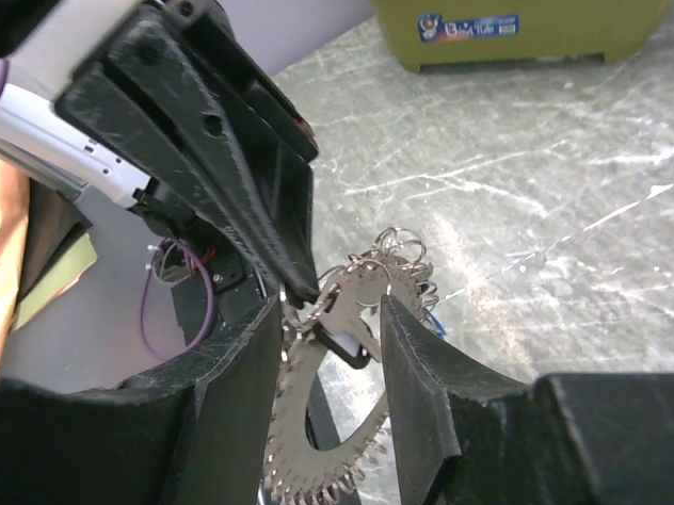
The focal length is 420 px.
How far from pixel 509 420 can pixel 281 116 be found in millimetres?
188

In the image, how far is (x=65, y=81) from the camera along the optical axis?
16.4 cm

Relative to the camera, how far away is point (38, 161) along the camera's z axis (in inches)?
28.60

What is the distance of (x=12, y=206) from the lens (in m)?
0.772

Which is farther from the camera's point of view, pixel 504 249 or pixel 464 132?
pixel 464 132

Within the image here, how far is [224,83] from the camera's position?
181 millimetres

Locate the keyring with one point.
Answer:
[299, 424]

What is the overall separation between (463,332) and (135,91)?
1.244 ft

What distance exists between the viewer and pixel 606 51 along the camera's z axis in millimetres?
493

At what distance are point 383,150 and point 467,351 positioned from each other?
11.57 inches

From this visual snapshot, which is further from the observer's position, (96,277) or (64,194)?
(64,194)

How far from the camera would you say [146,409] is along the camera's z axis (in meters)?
0.050

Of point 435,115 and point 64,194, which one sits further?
point 64,194

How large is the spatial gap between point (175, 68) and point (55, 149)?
0.355 metres

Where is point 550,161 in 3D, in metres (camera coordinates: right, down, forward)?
(0.252, -0.107, 0.486)

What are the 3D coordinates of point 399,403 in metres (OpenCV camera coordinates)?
(0.014, 0.034, 0.095)

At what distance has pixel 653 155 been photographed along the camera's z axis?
1.467 ft

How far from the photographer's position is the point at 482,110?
550 mm
